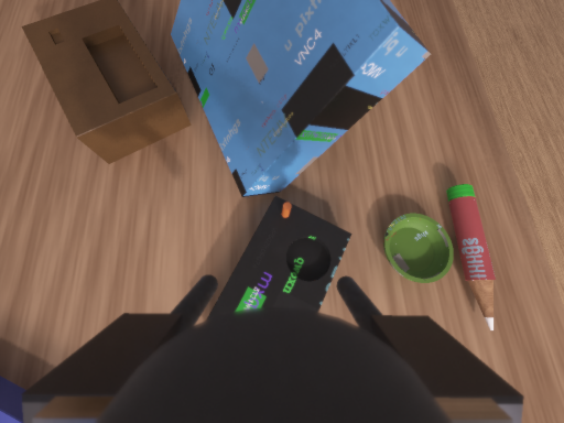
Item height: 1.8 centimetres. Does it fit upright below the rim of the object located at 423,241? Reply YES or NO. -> NO
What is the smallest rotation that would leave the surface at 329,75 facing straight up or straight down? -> Roughly 55 deg
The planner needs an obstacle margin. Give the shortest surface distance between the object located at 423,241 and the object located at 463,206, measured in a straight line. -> Roughly 1.1 centimetres
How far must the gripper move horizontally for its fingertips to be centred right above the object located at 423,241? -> Roughly 11.4 centimetres
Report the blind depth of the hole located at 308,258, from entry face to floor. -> Roughly 0.7 centimetres
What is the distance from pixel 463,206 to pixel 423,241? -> Roughly 4.2 centimetres
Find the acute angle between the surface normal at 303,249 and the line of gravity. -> Roughly 0 deg
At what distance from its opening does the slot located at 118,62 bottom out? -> Roughly 0.8 centimetres
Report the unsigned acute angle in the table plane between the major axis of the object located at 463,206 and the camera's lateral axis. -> Roughly 89 deg
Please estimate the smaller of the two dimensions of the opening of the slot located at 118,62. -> Roughly 3.0 centimetres
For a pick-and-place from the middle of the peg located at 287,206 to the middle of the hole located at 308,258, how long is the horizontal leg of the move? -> Roughly 3.6 centimetres
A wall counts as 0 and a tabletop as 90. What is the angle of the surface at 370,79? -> Roughly 0 deg
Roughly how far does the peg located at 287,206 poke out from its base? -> Roughly 1.9 centimetres
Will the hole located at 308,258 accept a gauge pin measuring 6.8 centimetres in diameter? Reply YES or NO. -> NO
